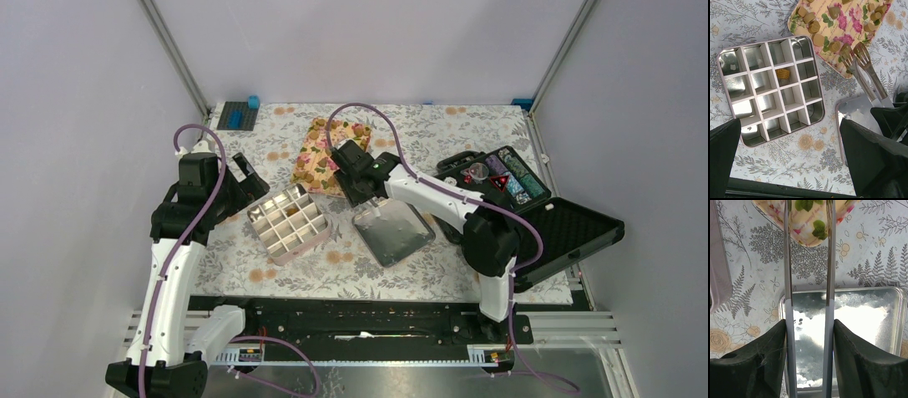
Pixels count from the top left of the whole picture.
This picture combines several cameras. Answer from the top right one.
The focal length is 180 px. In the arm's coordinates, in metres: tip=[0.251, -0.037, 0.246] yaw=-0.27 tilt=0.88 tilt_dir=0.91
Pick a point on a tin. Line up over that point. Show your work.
Tin: at (751, 82)
Going straight down, the gripper lands at: (745, 101)
Offset right in the image ≈ 0.006 m
Offset up in the image ≈ 0.037 m
Image right, in the arm's axes = (cos(yaw), sin(yaw)) = (cos(-0.27), sin(-0.27)) = (0.964, -0.267)
Image up, in the arm's axes = (-sin(yaw), cos(yaw)) = (0.267, 0.964)
Move = offset right × image right + offset up × image up = 0.006 × (0.964, -0.267) + 0.037 × (0.267, 0.964) = (0.016, 0.034) m
Goal = tip + move = (0.251, -0.037) + (0.016, 0.034) = (0.267, -0.003) m
Length of the move = √(0.016² + 0.034²) = 0.038 m
Lined up before the move (within 0.02 m)? 0.038 ≥ 0.02, so no
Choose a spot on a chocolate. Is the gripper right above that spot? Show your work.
Chocolate: at (815, 27)
Going straight down, the gripper lands at: (745, 101)
Offset right in the image ≈ 0.151 m
Offset up in the image ≈ 0.161 m
Image right, in the arm's axes = (cos(yaw), sin(yaw)) = (cos(-0.27), sin(-0.27)) = (0.964, -0.267)
Image up, in the arm's axes = (-sin(yaw), cos(yaw)) = (0.267, 0.964)
Move = offset right × image right + offset up × image up = 0.151 × (0.964, -0.267) + 0.161 × (0.267, 0.964) = (0.189, 0.115) m
Goal = tip + move = (0.251, -0.037) + (0.189, 0.115) = (0.440, 0.078) m
Length of the move = √(0.189² + 0.115²) = 0.221 m
Lined up (within 0.02 m)? 0.221 ≥ 0.02, so no
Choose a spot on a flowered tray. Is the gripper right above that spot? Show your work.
Flowered tray: at (842, 20)
Going straight down, the gripper lands at: (745, 101)
Offset right in the image ≈ 0.235 m
Offset up in the image ≈ 0.192 m
Image right, in the arm's axes = (cos(yaw), sin(yaw)) = (cos(-0.27), sin(-0.27)) = (0.964, -0.267)
Image up, in the arm's axes = (-sin(yaw), cos(yaw)) = (0.267, 0.964)
Move = offset right × image right + offset up × image up = 0.235 × (0.964, -0.267) + 0.192 × (0.267, 0.964) = (0.278, 0.122) m
Goal = tip + move = (0.251, -0.037) + (0.278, 0.122) = (0.529, 0.085) m
Length of the move = √(0.278² + 0.122²) = 0.304 m
Lined up (within 0.02 m)? 0.304 ≥ 0.02, so no
